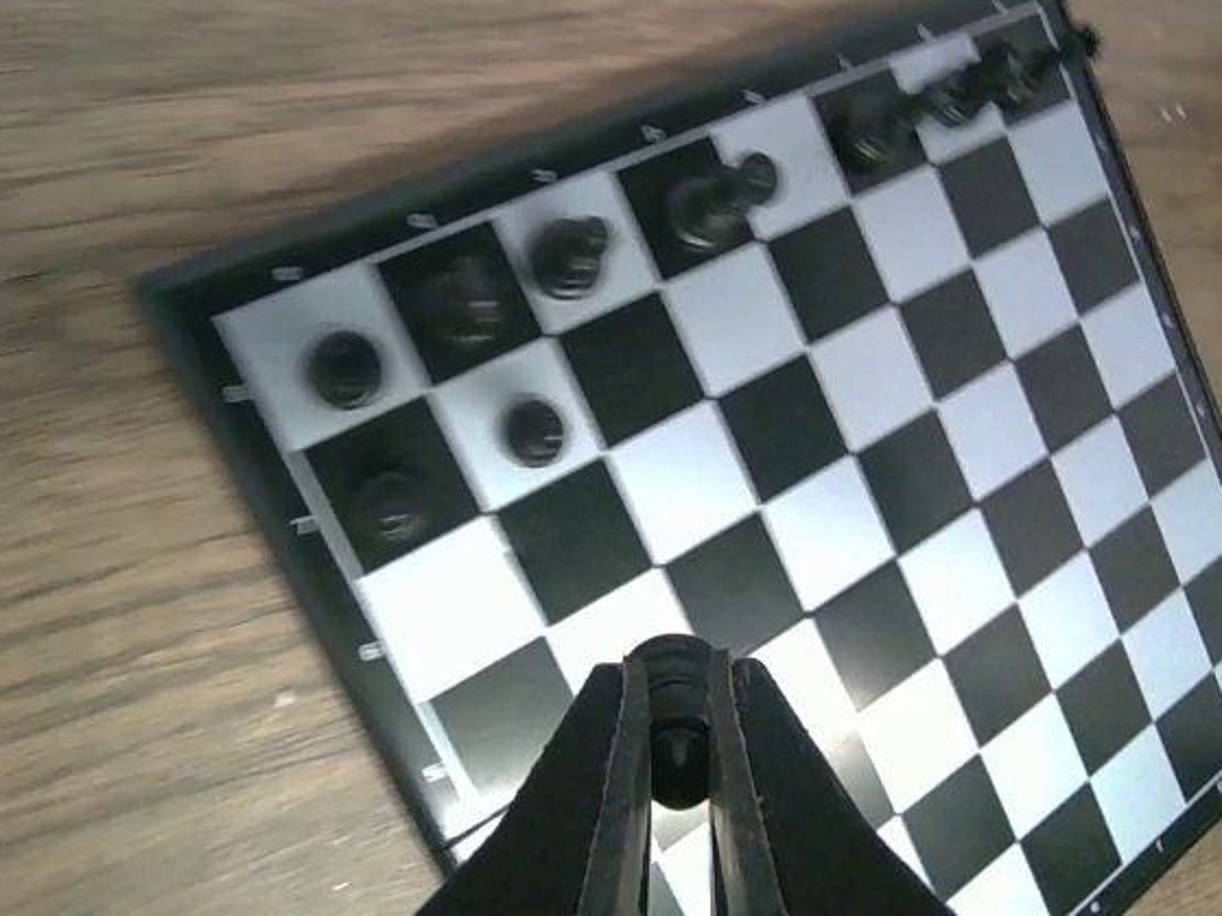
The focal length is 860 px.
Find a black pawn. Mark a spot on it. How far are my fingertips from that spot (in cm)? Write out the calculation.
Where the fingertips would meet: at (681, 710), depth ≈ 9.5 cm
Black pawn: at (344, 368), depth ≈ 18.5 cm
Ahead = object depth − fingertip depth = 18.5 − 9.5 = 9.0 cm
Right of the fingertips ≈ -7.2 cm
Down from the fingertips ≈ -4.1 cm
Total distance = √(ahead² + right² + down²) = √(9.0² + (-7.2)² + (-4.1)²) = 12.2 cm
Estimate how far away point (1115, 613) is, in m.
0.270
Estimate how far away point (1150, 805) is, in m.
0.271
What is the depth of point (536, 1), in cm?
22.8
